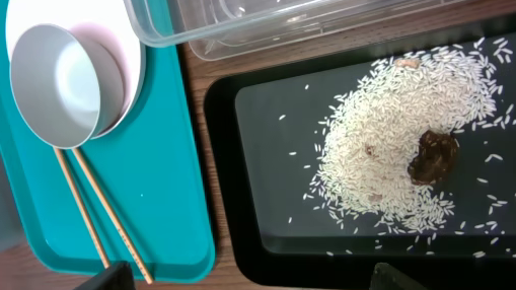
1. Would the hand remain short of the black tray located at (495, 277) following a 20 cm forward move along its axis? (Y/N)
N
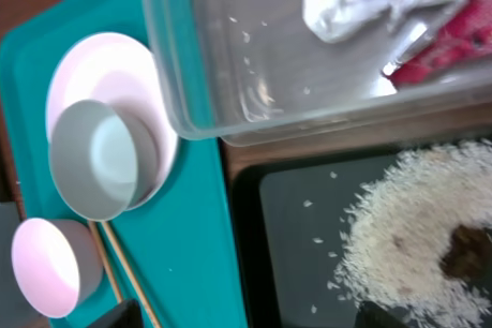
2. Would the hand remain short of the rice located at (453, 185) following a 24 cm forward move along its axis? (Y/N)
N
